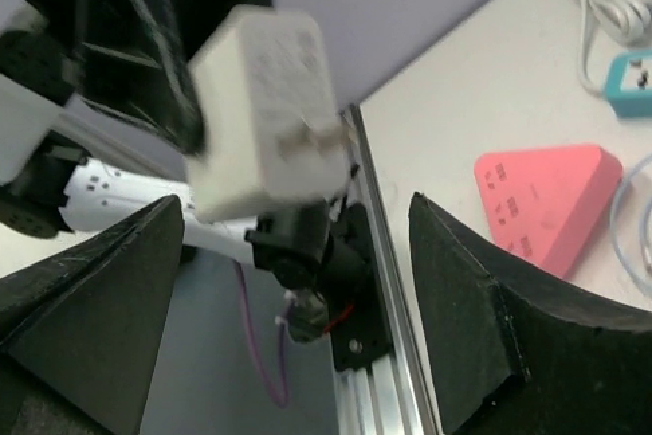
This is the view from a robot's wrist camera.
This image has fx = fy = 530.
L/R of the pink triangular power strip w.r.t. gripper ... Right.
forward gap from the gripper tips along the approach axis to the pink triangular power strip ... 16.7 cm.
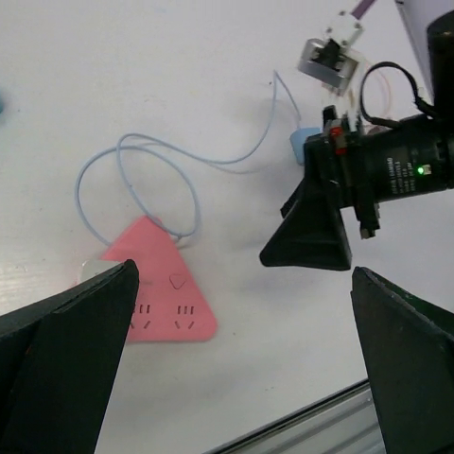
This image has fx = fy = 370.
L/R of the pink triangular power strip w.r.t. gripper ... Left.
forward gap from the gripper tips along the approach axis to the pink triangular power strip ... 8.1 cm.
